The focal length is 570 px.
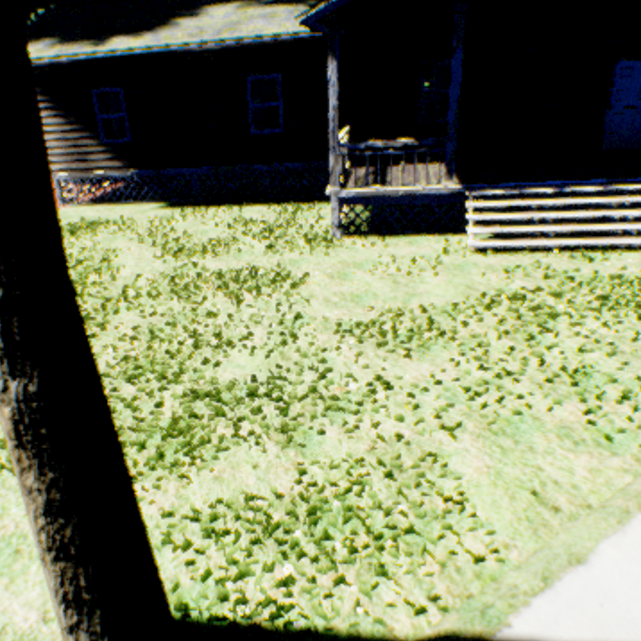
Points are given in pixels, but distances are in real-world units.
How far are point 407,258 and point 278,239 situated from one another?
3469 mm

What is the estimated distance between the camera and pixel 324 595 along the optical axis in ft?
13.7

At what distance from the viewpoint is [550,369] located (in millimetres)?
7556

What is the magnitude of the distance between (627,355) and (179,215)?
13.0 m

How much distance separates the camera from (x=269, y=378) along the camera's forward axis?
7431 millimetres

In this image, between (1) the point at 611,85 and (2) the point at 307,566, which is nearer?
(2) the point at 307,566

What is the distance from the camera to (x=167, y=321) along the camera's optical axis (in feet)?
30.4

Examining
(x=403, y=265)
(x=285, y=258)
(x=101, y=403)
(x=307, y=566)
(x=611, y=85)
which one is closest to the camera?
(x=101, y=403)

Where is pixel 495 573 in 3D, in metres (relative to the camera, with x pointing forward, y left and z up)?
(4.43, -1.33, -1.98)

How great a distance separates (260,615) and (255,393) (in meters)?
3.26

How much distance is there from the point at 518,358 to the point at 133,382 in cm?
512

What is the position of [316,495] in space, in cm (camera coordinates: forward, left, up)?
(515, 6, -162)

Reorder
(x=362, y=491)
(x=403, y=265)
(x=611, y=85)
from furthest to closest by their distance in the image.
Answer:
(x=611, y=85) > (x=403, y=265) > (x=362, y=491)

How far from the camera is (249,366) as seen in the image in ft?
25.8

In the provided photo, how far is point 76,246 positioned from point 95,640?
13100 mm

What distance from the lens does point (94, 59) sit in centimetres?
1785

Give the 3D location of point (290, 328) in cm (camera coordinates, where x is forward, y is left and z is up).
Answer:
(890, 50, -16)

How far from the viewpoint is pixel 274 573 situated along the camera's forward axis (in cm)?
441

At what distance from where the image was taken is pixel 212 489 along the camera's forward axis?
5.39 m

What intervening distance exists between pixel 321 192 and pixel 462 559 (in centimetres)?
1543

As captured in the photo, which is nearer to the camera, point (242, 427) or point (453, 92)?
point (242, 427)

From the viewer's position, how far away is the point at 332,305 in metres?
9.92

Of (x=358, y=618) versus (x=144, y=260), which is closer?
(x=358, y=618)
